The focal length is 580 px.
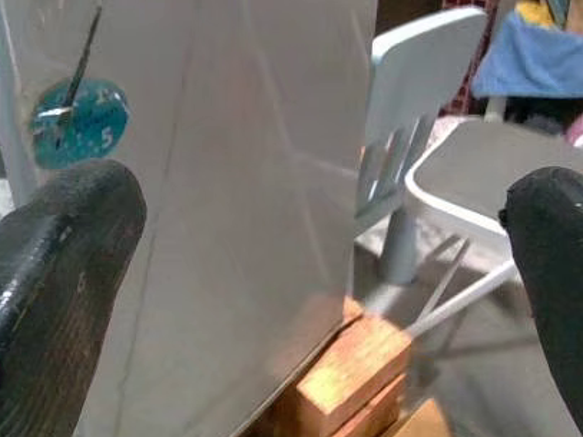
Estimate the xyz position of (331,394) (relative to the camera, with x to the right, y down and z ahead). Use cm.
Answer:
(5.4, 24.1, 82.3)

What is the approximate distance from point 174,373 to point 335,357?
1.142 feet

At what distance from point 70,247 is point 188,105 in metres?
0.384

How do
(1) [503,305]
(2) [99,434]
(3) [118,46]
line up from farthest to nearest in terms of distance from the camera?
(1) [503,305] → (2) [99,434] → (3) [118,46]

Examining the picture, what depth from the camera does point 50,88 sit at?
34.3 centimetres

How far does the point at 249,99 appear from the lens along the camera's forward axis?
50.1cm

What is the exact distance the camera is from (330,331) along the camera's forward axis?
863mm

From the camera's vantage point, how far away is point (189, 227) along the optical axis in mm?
503

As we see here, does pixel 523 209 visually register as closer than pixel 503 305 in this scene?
Yes

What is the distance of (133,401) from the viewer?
1.780 feet

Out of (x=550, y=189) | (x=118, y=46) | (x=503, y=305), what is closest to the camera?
(x=550, y=189)

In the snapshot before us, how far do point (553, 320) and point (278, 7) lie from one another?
0.442 meters

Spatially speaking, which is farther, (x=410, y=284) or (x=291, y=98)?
(x=410, y=284)

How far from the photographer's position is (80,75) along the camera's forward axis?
1.164ft

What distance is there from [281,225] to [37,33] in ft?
1.174

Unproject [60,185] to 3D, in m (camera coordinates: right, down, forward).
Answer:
(-0.033, -0.005, 0.081)

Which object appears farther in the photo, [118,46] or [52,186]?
[118,46]

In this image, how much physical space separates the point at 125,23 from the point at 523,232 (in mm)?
330

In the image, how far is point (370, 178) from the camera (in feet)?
3.166

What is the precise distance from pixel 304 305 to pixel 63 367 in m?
0.700

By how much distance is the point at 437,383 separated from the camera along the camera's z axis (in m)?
1.058

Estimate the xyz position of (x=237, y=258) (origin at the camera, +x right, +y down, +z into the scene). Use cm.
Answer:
(-5.5, 4.0, 58.4)

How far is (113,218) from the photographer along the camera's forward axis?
0.088 metres
